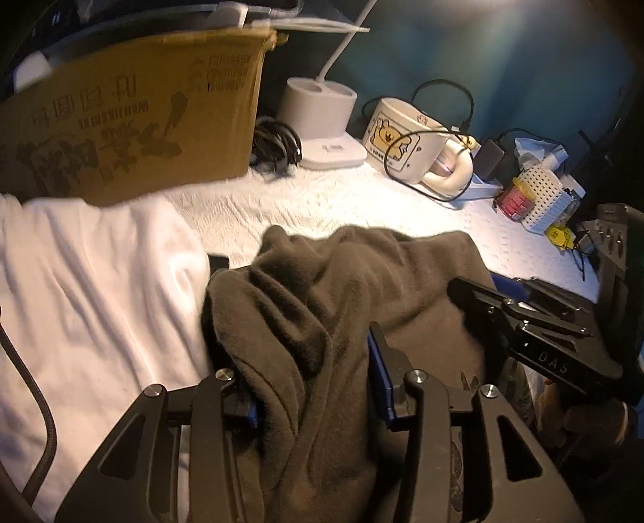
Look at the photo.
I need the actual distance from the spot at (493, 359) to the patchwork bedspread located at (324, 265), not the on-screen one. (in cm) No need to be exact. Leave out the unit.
Not in frame
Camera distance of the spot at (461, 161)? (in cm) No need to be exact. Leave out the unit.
24
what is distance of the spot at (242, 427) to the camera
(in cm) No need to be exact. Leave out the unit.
6
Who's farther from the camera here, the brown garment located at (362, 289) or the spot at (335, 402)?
brown garment located at (362, 289)
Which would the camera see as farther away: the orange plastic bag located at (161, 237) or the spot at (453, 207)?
No orange plastic bag visible
